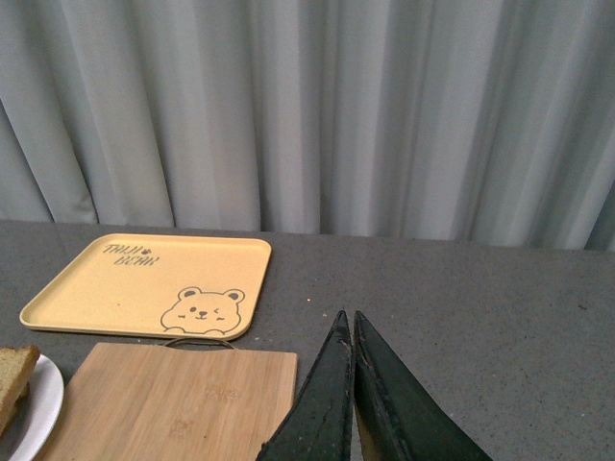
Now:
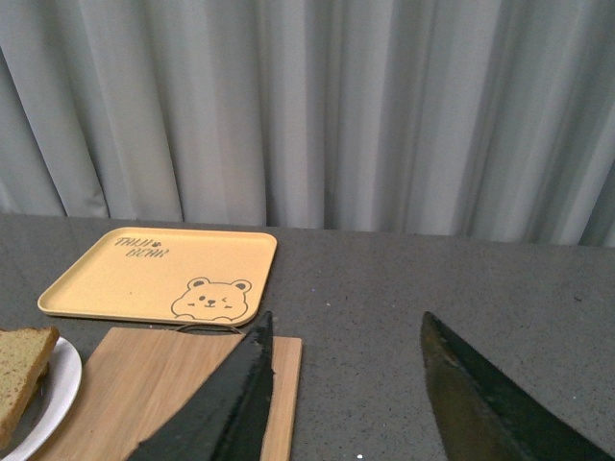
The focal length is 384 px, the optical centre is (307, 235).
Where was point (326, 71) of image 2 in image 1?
[321, 71]
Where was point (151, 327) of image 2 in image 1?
[139, 341]
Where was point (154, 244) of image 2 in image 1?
[143, 251]
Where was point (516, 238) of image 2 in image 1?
[517, 242]
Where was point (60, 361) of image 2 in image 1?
[40, 381]
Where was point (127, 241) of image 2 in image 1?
[116, 248]
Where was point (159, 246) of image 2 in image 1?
[149, 253]
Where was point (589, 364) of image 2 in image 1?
[597, 378]
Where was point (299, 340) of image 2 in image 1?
[294, 354]
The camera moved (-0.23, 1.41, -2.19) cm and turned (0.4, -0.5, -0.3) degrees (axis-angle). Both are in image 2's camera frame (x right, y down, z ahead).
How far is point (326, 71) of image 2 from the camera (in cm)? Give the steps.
Match in image 1: (321, 71)
Lens distortion: small
With the camera's turn undone = (321, 71) rotated by (-0.4, 0.5, 0.3) degrees = (325, 74)
Disparity in y = 74 - 71 = 3 px, too small to triangulate
Depth ≈ 61.2 cm
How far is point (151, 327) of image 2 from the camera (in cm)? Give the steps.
Match in image 1: (139, 341)
Lens distortion: small
With the camera's turn undone = (139, 341) rotated by (-0.4, 0.5, 0.3) degrees = (142, 343)
Disparity in y = 343 - 327 = 16 px
Pixels from centre = 343 - 235 = 108 px
Depth = (focal length · move down - pixels from centre · move ahead) / disparity = (384 · 1.41 - 108 · (-2.19)) / 16 = (541.44 - (-236.52)) / 16 = 777.96 / 16 = 48.6 cm
